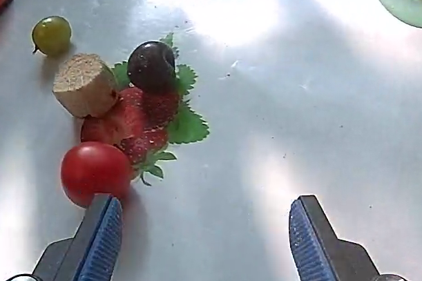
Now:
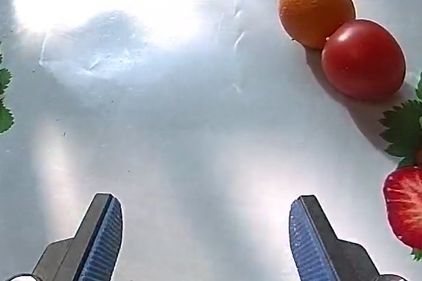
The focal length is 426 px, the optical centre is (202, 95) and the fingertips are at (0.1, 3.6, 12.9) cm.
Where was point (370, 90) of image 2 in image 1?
out of view
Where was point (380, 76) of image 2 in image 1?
out of view
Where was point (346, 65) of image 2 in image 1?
out of view
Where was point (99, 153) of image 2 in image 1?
[332, 183]
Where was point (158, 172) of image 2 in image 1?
[404, 211]
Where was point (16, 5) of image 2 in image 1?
out of view
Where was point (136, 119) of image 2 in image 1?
[373, 150]
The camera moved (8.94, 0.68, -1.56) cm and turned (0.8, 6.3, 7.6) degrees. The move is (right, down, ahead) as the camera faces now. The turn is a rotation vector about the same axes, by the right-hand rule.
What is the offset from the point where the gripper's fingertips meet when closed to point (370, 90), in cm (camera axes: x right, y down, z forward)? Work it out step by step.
Match in image 1: out of view, so can't triangulate
Estimated depth ≈ 15.8 cm
Right of the camera ≈ 6.6 cm
Down from the camera ≈ -0.2 cm
Offset = (right, down, depth) - fingertips = (6.6, -0.2, 15.8) - (0.1, 3.6, 12.9) = (6.5, -3.8, 2.9) cm
If I closed now, would that point be between the fingertips? no
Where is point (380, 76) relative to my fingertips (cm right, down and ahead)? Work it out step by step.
Match in image 1: out of view, so can't triangulate
Estimated depth ≈ 15.4 cm
Right of the camera ≈ 6.8 cm
Down from the camera ≈ -0.7 cm
Offset = (right, down, depth) - fingertips = (6.8, -0.7, 15.4) - (0.1, 3.6, 12.9) = (6.7, -4.3, 2.5) cm
If I closed now, would that point be between the fingertips? no
